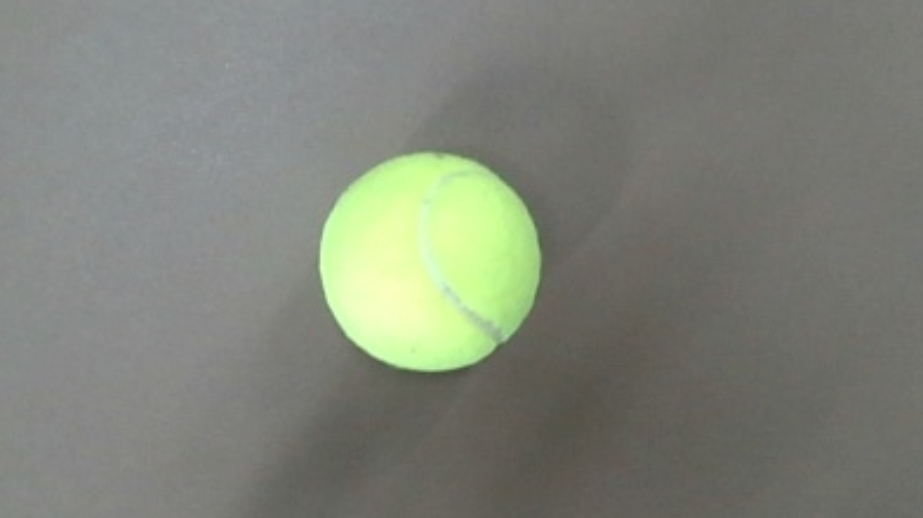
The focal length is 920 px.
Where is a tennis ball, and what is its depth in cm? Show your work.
Position in the image: (427, 241)
Edge pixels: (321, 262), (540, 262)
Size in the image = 540 - 321 = 219 px
True size ≈ 6.4 cm
Depth = focal length * true size / size in the image = 920 * 6.4 / 219 = 26.9 cm
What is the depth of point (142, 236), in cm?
30.8
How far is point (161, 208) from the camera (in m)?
0.307
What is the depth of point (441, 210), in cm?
25.4
